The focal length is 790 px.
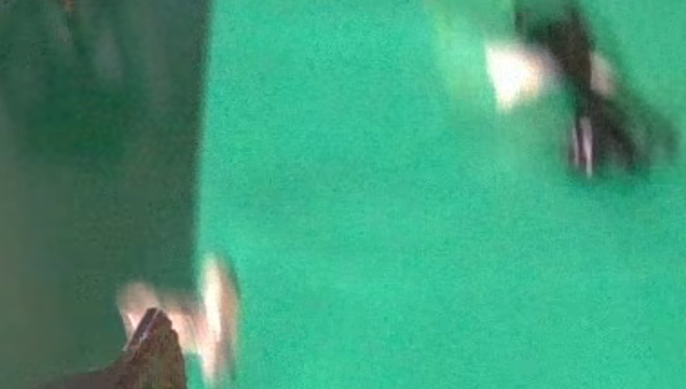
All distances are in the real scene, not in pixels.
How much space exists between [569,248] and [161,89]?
1063 millimetres

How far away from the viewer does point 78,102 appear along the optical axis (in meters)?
1.396

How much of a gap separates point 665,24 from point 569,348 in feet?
1.099

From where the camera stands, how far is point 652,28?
2.121 ft

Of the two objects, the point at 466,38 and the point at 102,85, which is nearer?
the point at 466,38

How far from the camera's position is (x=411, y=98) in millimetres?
587

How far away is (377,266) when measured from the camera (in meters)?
0.485

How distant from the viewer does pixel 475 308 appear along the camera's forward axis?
46.4 centimetres

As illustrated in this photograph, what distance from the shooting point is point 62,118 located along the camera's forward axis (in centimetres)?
137.4

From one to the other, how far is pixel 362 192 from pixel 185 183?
817 millimetres

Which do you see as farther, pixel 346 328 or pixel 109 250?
pixel 109 250

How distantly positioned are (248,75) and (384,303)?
8.81 inches

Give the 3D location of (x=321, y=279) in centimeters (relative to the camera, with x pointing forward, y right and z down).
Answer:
(47.8, -1.3, 5.2)

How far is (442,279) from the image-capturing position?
0.478m

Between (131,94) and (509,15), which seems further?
(131,94)

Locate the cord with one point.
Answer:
(598, 102)

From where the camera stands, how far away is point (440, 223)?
509mm

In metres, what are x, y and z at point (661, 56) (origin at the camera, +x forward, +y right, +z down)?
(0.623, 0.251, -0.108)
